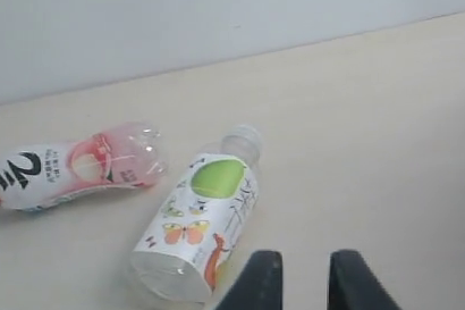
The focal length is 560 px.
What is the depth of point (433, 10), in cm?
70.3
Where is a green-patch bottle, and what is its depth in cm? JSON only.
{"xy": [196, 219], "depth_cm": 44.4}
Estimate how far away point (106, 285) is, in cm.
49.4
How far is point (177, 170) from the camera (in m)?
0.594
